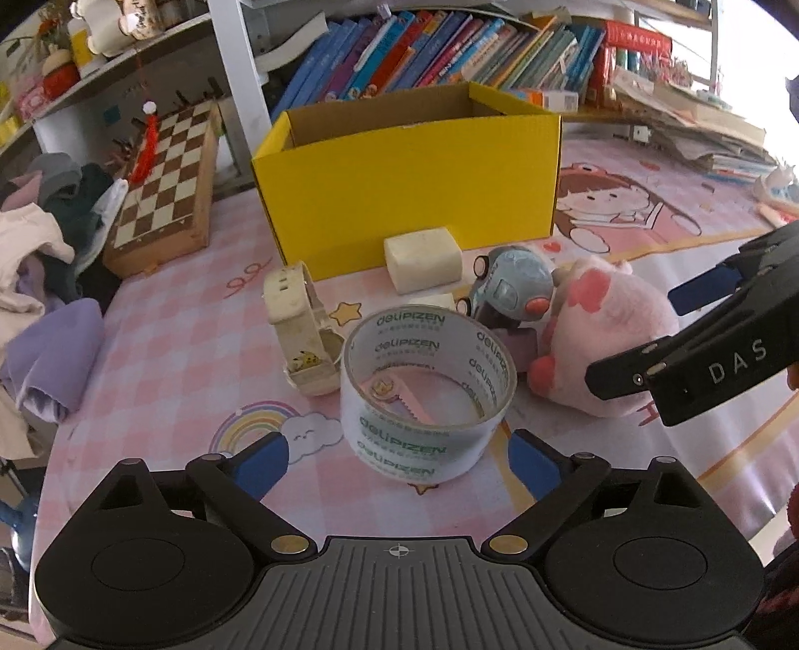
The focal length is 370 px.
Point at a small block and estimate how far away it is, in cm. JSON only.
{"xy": [423, 258], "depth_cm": 26.9}
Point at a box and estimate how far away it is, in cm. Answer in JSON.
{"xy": [467, 159], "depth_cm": 25.1}
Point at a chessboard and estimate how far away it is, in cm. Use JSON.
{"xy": [162, 222], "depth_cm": 35.6}
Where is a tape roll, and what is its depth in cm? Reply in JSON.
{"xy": [437, 339], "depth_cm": 20.9}
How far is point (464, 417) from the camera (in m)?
0.21
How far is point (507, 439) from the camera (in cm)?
19.3
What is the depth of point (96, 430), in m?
0.23
